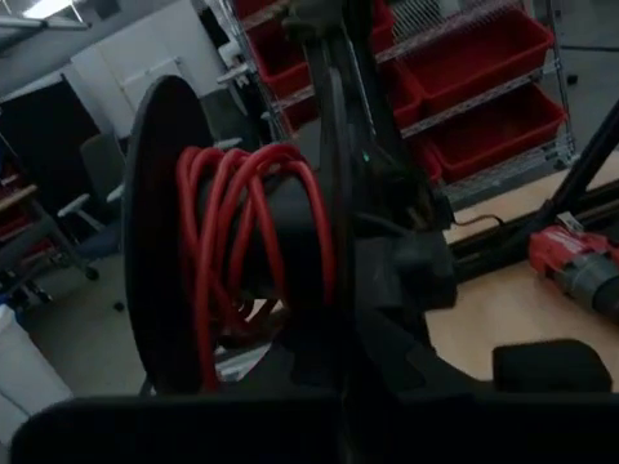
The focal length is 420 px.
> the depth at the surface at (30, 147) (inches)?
140.4 in
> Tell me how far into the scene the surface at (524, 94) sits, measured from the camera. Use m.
1.913 m
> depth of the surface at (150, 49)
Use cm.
442.5 cm
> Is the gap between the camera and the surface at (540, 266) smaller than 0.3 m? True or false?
False
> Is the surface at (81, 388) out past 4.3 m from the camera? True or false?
False
